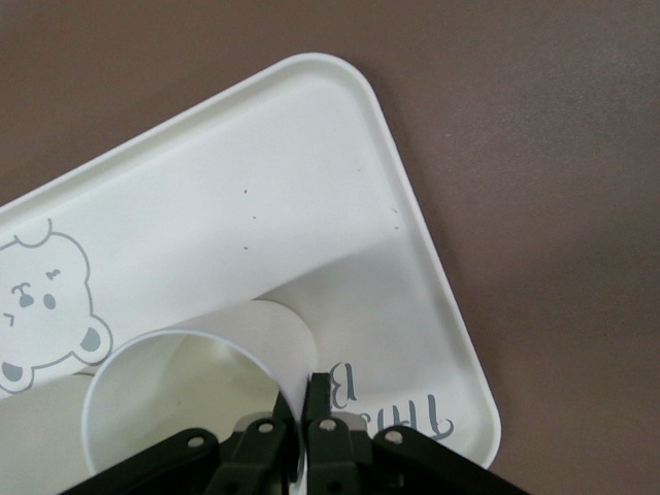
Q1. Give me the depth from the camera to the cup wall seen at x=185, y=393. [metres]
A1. I'd estimate 0.184 metres.

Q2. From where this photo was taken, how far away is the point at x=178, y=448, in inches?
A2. 4.2 inches.

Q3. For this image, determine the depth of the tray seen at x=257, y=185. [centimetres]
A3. It's 20.9 centimetres away.

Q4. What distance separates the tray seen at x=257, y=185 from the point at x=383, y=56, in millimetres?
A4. About 89 millimetres, straight-line.

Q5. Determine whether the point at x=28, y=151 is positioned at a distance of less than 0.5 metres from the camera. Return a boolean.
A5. True

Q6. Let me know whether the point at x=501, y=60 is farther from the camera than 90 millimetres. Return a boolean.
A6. True

